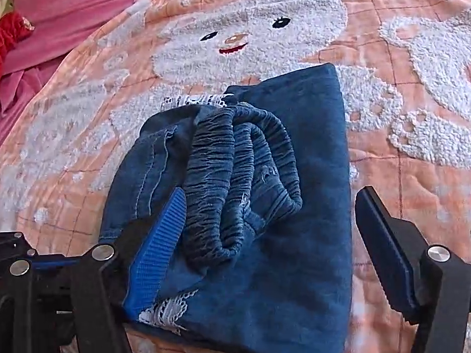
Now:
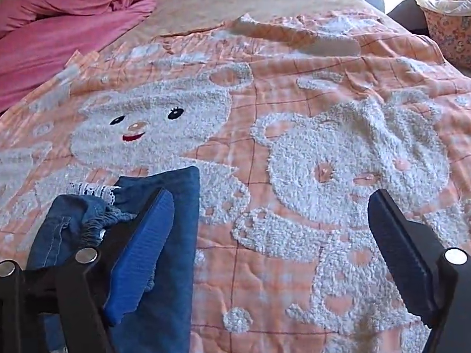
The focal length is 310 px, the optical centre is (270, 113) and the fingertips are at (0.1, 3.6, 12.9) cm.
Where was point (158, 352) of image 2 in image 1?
[311, 307]
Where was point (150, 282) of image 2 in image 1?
[296, 204]
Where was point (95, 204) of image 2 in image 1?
[207, 108]
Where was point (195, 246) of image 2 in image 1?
[347, 157]
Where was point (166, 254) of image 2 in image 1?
[314, 166]
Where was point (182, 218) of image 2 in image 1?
[329, 120]
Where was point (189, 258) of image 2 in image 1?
[343, 170]
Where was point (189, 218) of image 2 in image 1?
[337, 120]
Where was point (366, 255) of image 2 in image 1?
out of view
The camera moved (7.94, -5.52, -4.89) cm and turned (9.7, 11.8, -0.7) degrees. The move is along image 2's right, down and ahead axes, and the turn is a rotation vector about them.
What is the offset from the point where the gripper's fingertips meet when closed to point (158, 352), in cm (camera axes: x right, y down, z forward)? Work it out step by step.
In image 1: (311, 307)
Lens distortion: too large to triangulate
Depth ≈ 17.5 cm
Right of the camera ≈ -8.7 cm
Down from the camera ≈ 18.6 cm
From the fingertips = (right, down, depth) - fingertips = (-8.7, 18.6, 17.5) - (0.1, 3.6, 12.9) = (-8.8, 15.0, 4.6) cm
Between the fingers? no
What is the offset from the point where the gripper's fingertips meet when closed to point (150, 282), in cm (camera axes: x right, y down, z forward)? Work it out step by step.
In image 1: (296, 204)
Lens distortion: too large to triangulate
Depth ≈ 22.1 cm
Right of the camera ≈ -10.2 cm
Down from the camera ≈ 14.4 cm
From the fingertips = (right, down, depth) - fingertips = (-10.2, 14.4, 22.1) - (0.1, 3.6, 12.9) = (-10.3, 10.8, 9.2) cm
Between the fingers? no
